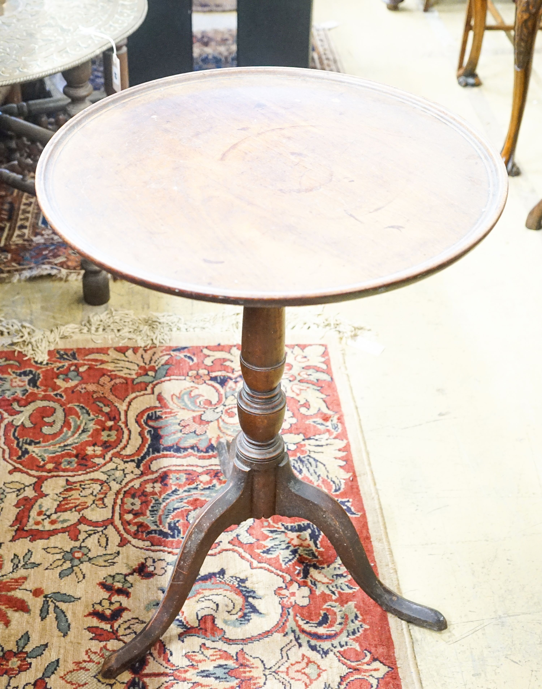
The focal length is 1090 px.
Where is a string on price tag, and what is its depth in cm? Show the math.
Position in the image: (113, 60)
Edge pixels: (94, 29), (121, 87)
Size in pixels = √((121 − 94)² + (87 − 29)²) = 64 px
Physical size ≈ 12.2 cm
Depth = focal length × physical size ÷ size in pixels = 1090 × 12.2 ÷ 64 = 207.8 cm
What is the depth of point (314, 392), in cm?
207.5
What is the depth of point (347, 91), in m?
1.657
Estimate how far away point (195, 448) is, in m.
1.950
